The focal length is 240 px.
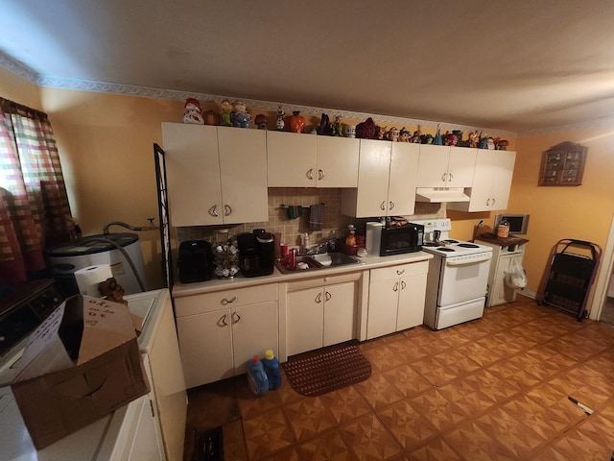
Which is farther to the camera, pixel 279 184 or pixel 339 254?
pixel 339 254

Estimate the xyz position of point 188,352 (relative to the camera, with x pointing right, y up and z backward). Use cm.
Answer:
(-88, -91, -175)

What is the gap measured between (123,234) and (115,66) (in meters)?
1.13

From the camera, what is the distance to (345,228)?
2662mm

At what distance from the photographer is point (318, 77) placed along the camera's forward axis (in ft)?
5.44

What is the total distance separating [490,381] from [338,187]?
2.12m

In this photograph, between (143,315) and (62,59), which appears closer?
(143,315)

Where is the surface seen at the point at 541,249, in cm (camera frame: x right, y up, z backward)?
(326, -26, -327)

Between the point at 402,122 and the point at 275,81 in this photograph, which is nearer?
the point at 275,81

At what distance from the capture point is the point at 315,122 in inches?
92.3

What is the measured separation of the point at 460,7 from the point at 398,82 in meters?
0.77

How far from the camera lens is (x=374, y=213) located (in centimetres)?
239

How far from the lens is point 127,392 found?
2.30 feet

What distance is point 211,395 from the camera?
1828mm

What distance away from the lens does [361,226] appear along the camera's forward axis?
2.71 m

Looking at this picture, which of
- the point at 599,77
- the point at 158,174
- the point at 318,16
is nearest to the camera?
the point at 318,16

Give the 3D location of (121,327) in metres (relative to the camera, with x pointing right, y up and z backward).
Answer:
(-0.58, -0.30, -0.73)

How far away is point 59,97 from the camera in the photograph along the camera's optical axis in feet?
5.53

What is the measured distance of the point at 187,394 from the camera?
183 centimetres

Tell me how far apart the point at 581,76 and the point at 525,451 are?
2513 mm

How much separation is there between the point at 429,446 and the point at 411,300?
4.09 ft

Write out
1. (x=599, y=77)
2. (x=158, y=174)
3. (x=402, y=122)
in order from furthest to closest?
(x=402, y=122) → (x=599, y=77) → (x=158, y=174)

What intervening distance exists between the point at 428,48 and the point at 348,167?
1.02 metres
